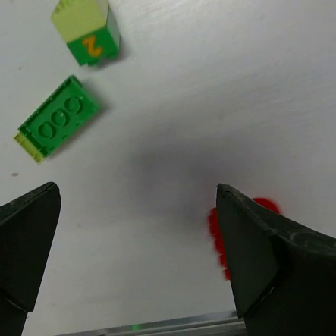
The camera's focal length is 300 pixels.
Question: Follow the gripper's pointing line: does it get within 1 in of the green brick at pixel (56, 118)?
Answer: No

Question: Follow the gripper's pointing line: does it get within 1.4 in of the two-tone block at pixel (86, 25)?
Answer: No

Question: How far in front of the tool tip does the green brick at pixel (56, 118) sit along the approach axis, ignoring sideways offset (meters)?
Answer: 0.091 m

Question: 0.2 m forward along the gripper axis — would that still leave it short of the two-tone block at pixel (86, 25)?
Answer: No

